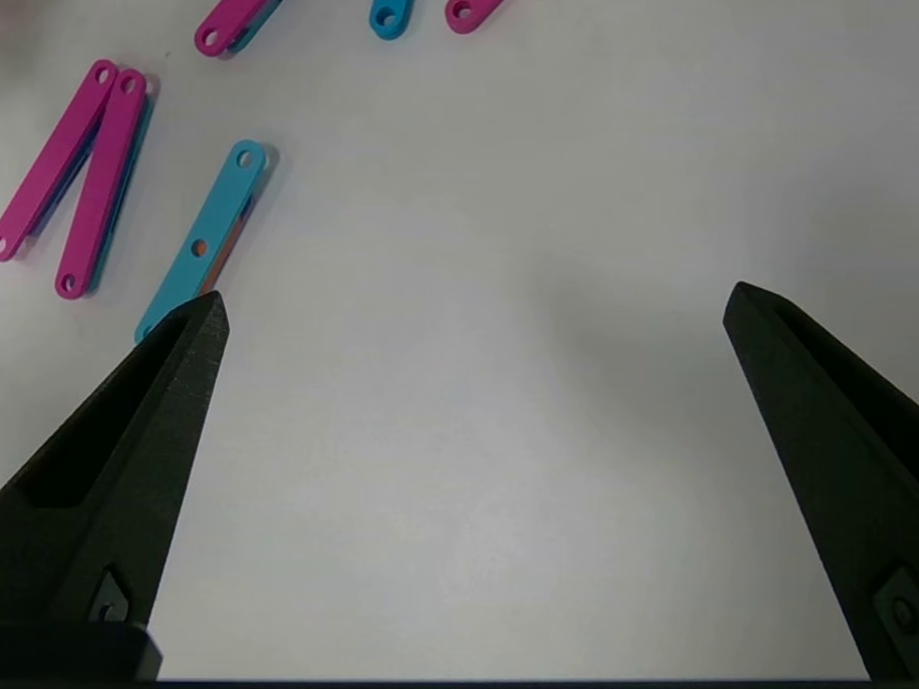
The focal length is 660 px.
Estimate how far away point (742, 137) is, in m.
0.268
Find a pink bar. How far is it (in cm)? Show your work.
Location: (120, 123)
Opposite edges: (69, 299), (134, 70)
Apparent size = √((134 - 69)² + (299 - 70)²) = 238 px
Physical size ≈ 12.9 cm
Distance = focal length × physical size / apparent size = 660 × 12.9 / 238 = 35.8 cm
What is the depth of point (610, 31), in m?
0.290
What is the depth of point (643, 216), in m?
0.276
